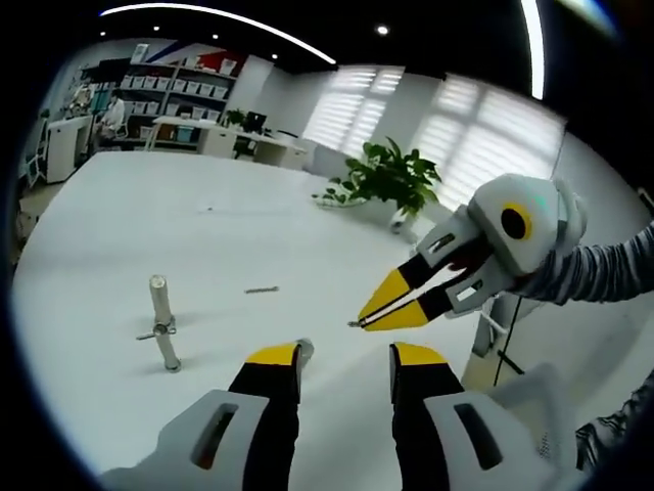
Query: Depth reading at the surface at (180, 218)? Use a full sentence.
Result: Looking through the camera, the surface at (180, 218) is about 34.9 cm away.
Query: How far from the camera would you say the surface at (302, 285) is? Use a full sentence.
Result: The z-distance from the camera to the surface at (302, 285) is 35.7 cm.
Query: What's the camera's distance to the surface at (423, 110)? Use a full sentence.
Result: The camera sees the surface at (423, 110) at a depth of 241.7 cm.
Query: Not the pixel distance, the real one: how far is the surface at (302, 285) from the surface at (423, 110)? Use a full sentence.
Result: From the surface at (302, 285) to the surface at (423, 110) it is 312.9 cm.
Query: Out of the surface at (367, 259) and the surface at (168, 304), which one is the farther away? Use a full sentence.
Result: When the surface at (367, 259) and the surface at (168, 304) are compared by camera distance, the farther is the surface at (367, 259).
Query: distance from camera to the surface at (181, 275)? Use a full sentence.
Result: The surface at (181, 275) is at a depth of 24.5 cm.
